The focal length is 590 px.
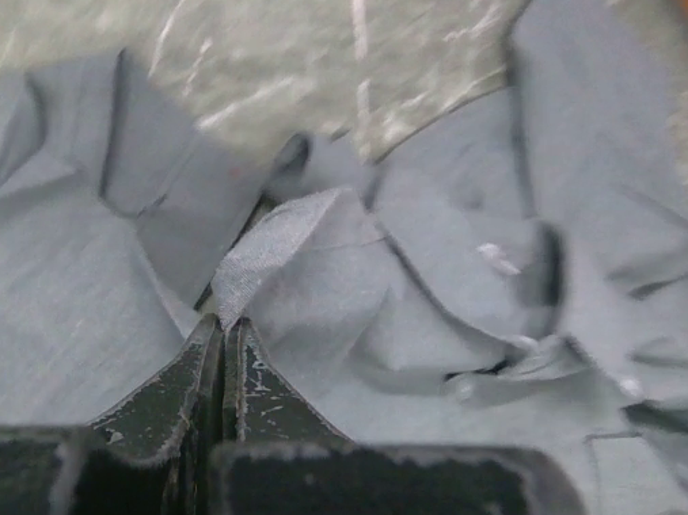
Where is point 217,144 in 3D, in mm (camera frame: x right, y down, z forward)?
(-70, -63, 317)

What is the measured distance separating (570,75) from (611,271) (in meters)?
0.147

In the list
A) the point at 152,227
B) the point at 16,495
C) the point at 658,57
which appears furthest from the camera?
the point at 658,57

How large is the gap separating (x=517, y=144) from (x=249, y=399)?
0.358 metres

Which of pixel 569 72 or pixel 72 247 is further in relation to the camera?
pixel 569 72

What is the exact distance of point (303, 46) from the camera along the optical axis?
0.353 metres

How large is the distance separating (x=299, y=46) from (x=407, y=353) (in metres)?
0.194

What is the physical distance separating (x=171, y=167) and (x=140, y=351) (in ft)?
0.334

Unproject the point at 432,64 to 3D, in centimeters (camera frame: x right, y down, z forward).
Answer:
(5.6, -12.7, 39.7)

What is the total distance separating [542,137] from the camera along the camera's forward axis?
1.346 feet

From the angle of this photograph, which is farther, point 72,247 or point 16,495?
point 72,247

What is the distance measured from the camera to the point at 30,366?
243 millimetres

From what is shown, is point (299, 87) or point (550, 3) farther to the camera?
point (550, 3)

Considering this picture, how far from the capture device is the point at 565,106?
1.408 feet

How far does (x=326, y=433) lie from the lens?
0.255ft

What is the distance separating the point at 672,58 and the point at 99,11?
45.0 centimetres

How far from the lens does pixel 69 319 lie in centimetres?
25.2

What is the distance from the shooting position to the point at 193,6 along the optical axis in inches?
12.71

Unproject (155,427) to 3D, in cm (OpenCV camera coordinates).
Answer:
(-2.5, 2.3, 7.5)

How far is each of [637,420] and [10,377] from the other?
1.076 ft

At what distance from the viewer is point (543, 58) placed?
0.432 m

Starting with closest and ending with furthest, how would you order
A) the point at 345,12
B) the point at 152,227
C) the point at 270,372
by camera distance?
the point at 270,372
the point at 152,227
the point at 345,12

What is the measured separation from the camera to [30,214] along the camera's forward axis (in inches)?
9.95
